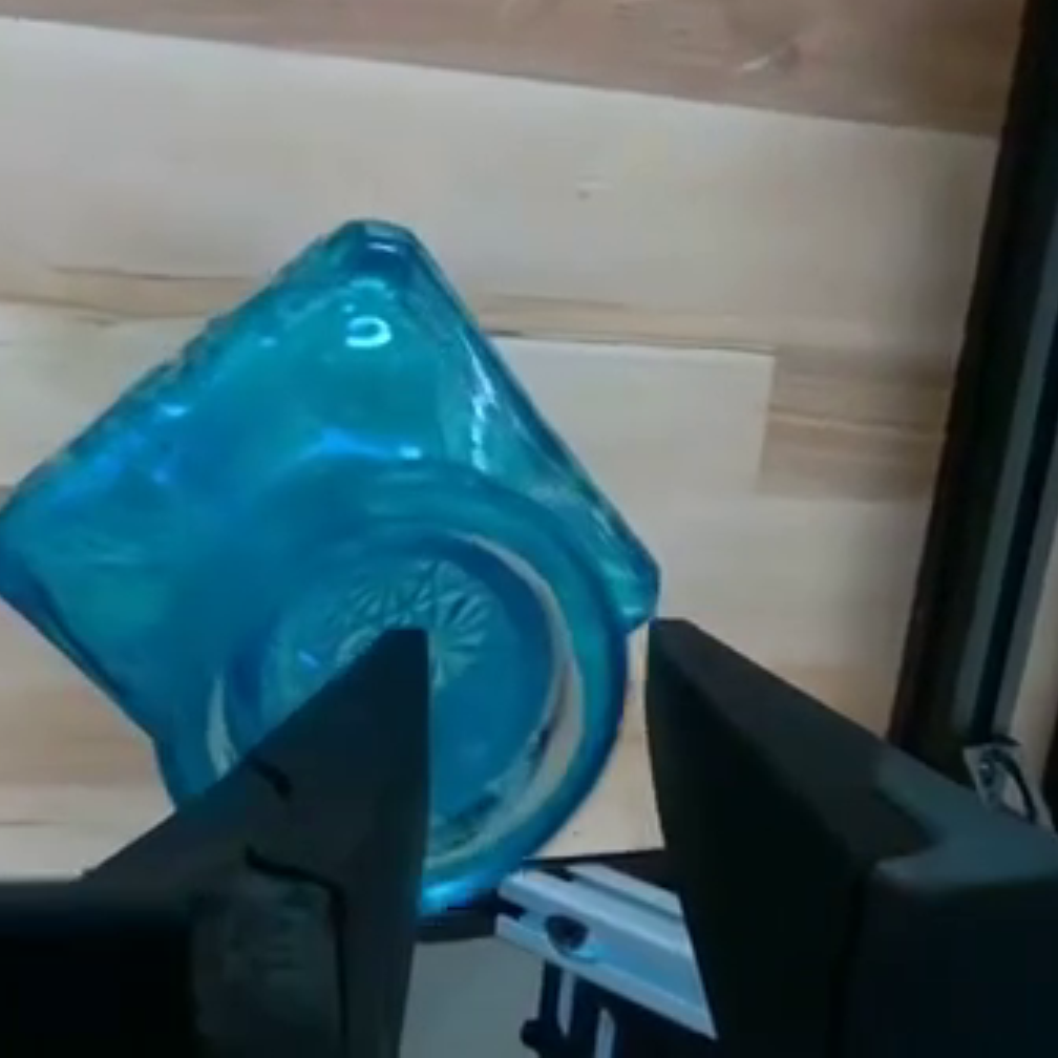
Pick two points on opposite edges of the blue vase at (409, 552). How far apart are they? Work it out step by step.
Physical size ~ 5.9 cm
Endpoints: (162, 764), (552, 431)
Size in pixels = sqrt((552 - 162)**2 + (764 - 431)**2) = 513 px
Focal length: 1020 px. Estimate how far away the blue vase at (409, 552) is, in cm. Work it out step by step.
Distance from the camera = focal length * physical size / size in pixels = 1020 * 5.9 / 513 = 11.7 cm
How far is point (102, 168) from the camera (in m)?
0.20
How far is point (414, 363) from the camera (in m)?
0.12
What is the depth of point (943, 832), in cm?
6.3
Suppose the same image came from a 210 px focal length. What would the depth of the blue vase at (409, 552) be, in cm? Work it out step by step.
Distance from the camera = focal length * physical size / size in pixels = 210 * 5.9 / 513 = 2.4 cm
